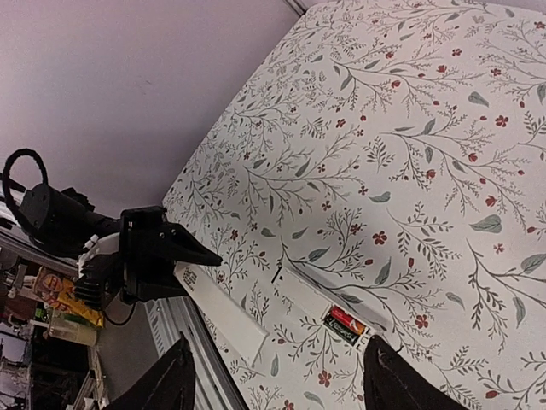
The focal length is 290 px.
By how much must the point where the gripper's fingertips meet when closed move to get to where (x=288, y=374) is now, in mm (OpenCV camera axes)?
(16, 153, 214)

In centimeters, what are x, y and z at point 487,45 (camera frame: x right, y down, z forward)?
(29.6, -21.8, 28.7)

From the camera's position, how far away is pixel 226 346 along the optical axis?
0.391 m

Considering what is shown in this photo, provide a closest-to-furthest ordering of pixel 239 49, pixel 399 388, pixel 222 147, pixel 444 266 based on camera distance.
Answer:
pixel 399 388, pixel 444 266, pixel 222 147, pixel 239 49

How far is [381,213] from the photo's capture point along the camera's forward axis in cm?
31.9

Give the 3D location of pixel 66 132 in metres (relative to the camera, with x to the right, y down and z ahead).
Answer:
(-0.525, -0.177, 0.594)

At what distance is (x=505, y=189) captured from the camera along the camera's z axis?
8.96 inches

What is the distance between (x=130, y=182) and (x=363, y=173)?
0.637 m

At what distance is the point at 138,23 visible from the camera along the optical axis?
0.567m

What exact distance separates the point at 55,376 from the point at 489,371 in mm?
3953

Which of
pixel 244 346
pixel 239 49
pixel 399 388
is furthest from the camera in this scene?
pixel 239 49

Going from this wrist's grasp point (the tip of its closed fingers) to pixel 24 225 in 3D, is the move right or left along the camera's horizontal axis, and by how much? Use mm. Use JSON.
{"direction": "left", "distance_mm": 257}

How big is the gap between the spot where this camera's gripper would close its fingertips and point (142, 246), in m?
0.210

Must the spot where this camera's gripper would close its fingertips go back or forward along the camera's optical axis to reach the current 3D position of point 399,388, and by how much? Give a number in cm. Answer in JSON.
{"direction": "back", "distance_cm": 3.3}

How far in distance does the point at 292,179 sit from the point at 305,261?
0.136 metres

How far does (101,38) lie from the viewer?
53.9 centimetres

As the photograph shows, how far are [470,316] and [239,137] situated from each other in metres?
0.531

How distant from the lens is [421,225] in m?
0.280

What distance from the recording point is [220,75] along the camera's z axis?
2.417ft

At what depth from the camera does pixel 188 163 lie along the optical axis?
2.419 feet

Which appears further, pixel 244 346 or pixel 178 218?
pixel 178 218

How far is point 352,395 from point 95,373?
77.8 cm

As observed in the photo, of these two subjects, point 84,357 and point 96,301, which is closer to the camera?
point 96,301

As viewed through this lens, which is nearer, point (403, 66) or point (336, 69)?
point (403, 66)

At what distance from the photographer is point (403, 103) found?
35.6 centimetres

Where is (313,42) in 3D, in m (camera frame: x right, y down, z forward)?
(0.088, -0.361, 0.584)

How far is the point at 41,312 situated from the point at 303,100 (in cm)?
102.4
